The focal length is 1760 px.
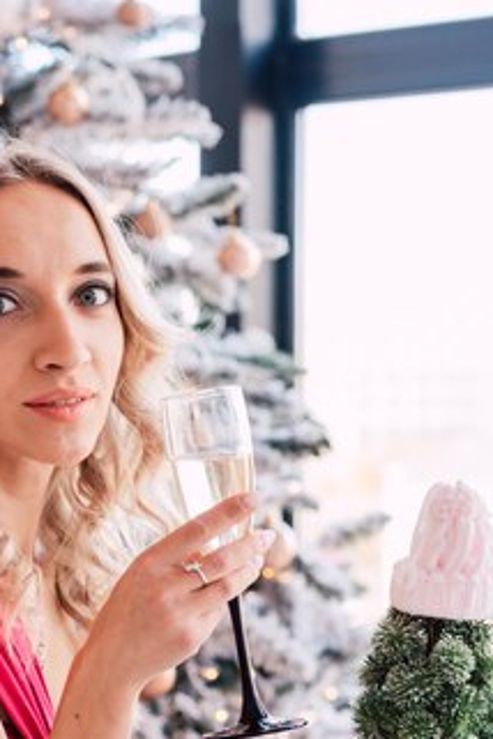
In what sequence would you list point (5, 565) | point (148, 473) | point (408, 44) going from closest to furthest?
point (5, 565), point (148, 473), point (408, 44)

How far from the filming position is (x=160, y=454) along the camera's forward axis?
7.54 ft

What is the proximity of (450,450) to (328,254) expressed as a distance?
1.92 ft

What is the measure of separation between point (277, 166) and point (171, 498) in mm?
1965

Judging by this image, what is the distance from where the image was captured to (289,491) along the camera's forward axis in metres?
3.43

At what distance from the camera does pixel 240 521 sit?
148 cm

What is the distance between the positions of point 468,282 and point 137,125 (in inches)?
37.0

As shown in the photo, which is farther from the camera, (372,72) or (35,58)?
(372,72)

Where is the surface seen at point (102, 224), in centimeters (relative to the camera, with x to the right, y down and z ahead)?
(-17, -17, 209)

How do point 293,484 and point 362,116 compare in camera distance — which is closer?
point 293,484

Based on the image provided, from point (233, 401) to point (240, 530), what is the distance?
11 centimetres

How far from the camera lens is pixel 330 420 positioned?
4.13 metres

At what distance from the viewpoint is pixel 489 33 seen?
3.82 meters

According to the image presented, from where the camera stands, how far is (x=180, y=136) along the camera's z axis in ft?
11.3

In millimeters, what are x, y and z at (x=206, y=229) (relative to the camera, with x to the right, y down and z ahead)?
(-80, -275, 3479)

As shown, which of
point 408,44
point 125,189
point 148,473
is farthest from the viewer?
point 408,44

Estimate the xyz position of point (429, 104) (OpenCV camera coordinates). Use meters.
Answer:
(0.41, -0.59, 4.01)

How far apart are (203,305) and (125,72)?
481 mm

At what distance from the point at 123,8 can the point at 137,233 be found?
450mm

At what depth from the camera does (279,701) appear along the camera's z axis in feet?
11.1

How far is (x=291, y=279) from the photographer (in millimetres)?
4230

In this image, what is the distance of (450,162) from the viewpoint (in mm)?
3979

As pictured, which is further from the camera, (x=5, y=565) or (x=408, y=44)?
(x=408, y=44)
